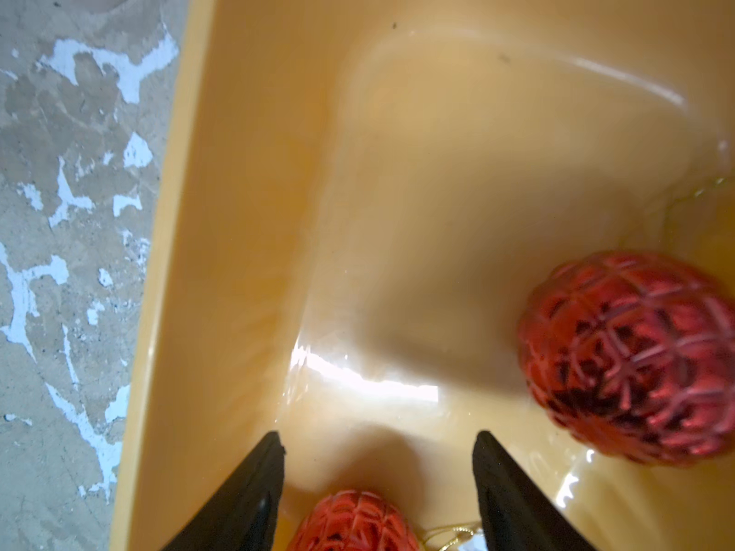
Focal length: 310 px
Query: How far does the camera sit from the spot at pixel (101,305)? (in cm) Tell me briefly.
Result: The spot at pixel (101,305) sits about 16.0 cm away.
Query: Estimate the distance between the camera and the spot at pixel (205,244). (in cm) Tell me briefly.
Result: Maybe 7.9 cm.
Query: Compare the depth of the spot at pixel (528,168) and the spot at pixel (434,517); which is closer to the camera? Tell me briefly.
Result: The spot at pixel (528,168) is the nearer one.
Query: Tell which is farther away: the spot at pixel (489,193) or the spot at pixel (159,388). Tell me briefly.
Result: The spot at pixel (489,193) sits farther back.
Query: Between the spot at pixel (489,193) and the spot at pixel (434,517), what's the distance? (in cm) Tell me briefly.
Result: About 13.6 cm, straight-line.
